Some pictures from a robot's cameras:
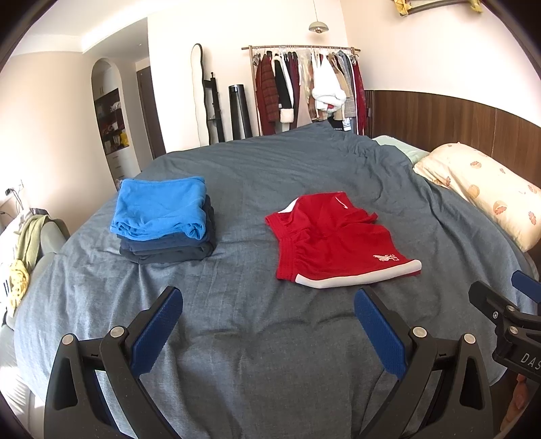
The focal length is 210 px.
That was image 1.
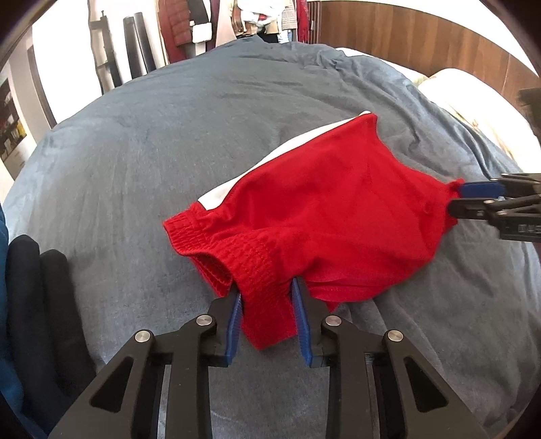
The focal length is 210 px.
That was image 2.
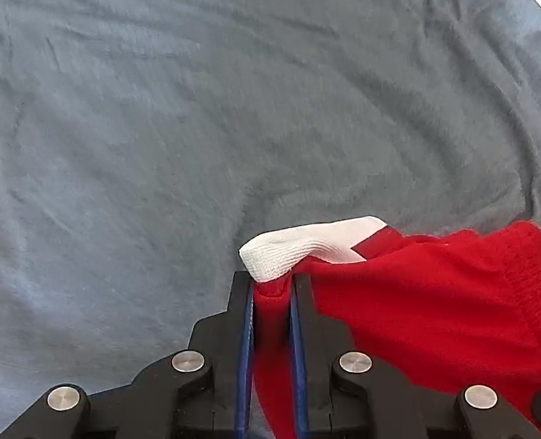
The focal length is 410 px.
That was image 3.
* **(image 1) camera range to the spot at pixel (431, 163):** 63.0 cm
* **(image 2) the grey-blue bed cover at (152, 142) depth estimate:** 26.1 cm
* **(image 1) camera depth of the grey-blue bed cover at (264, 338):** 27.7 cm
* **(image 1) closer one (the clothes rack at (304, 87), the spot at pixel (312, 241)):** the spot at pixel (312, 241)
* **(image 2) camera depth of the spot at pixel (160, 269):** 15.1 cm
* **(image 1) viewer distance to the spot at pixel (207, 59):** 142.5 cm
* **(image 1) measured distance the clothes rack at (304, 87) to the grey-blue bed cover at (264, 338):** 171.7 cm
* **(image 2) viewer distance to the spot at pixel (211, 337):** 7.2 cm
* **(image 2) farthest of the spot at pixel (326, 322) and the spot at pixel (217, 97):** the spot at pixel (217, 97)
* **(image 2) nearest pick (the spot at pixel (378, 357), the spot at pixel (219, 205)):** the spot at pixel (378, 357)
